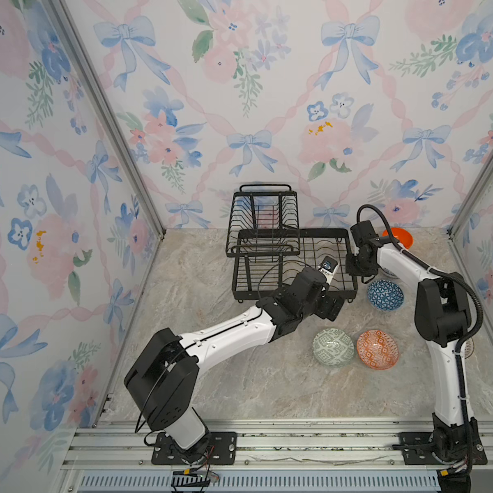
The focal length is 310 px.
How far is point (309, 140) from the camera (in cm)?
97.4
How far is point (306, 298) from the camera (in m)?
0.643
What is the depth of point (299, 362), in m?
0.894
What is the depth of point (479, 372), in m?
0.878
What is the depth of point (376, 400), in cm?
82.9
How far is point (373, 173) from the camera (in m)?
1.063
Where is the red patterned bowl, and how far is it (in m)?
(377, 350), 0.904 m
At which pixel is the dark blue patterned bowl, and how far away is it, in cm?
(384, 295), 102.2 cm
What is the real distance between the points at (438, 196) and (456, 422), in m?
0.786
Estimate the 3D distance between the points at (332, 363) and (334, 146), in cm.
67.5
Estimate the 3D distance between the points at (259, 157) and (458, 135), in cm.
62.7
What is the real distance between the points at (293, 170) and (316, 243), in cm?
27.9
